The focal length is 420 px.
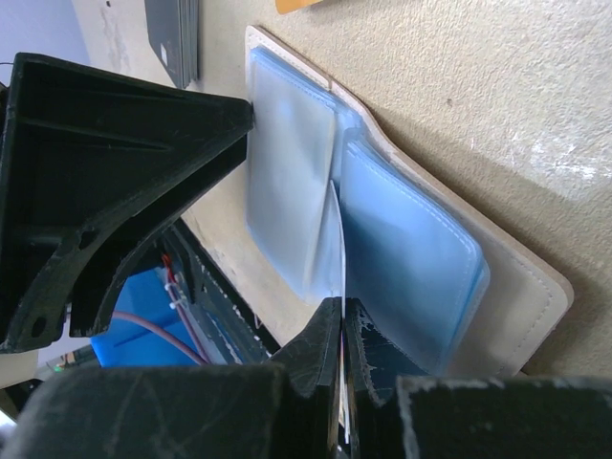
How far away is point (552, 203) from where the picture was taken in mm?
88

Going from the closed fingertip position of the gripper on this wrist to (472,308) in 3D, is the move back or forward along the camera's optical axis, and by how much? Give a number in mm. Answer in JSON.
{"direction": "back", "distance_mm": 38}

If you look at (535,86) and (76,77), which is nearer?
(535,86)

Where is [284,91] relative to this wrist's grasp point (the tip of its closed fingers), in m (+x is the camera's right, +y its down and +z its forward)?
(-0.022, -0.080, 0.009)

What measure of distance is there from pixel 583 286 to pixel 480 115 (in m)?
0.047

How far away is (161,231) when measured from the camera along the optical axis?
21.0 centimetres

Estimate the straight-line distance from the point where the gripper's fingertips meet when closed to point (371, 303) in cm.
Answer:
1.0

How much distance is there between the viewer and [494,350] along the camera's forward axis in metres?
0.110

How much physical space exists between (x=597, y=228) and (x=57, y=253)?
158 mm

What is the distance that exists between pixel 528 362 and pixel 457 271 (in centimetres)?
3.3

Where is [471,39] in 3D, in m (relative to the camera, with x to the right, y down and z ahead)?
(0.038, -0.044, 0.092)

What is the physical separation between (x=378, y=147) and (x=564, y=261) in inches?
2.40

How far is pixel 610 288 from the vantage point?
8.2cm

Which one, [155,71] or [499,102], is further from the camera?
[155,71]

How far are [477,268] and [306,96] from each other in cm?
8.4

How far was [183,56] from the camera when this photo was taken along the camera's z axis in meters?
0.239

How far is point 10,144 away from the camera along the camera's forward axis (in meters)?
0.147

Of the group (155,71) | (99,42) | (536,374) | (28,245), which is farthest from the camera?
(99,42)

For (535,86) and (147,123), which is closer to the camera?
(535,86)

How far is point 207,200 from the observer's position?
1.083 feet

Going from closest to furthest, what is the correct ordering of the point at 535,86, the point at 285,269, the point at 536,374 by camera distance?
the point at 535,86 < the point at 536,374 < the point at 285,269

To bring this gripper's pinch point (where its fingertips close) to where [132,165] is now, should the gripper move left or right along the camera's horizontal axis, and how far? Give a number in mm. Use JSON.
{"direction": "left", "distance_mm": 80}

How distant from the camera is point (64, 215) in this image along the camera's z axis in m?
0.158

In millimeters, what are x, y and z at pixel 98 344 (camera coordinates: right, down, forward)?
(-271, 152, 572)

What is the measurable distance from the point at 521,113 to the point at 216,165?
0.496 ft

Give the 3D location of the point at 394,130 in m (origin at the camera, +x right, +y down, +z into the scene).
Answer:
(0.027, -0.030, 0.125)

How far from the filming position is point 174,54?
0.804ft
